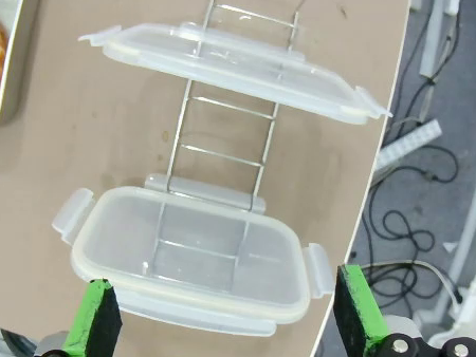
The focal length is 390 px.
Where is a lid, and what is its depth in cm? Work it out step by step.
Location: (165, 247)
Edges: (82, 229), (306, 280)
Size in pixels = √((306 − 82)² + (280 − 229)²) = 230 px
True size ≈ 18.4 cm
Distance from the camera = focal length × true size ÷ size in pixels = 390 × 18.4 ÷ 230 = 31.2 cm
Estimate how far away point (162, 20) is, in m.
0.36
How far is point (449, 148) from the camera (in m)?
1.33
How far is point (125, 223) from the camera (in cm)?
31.2
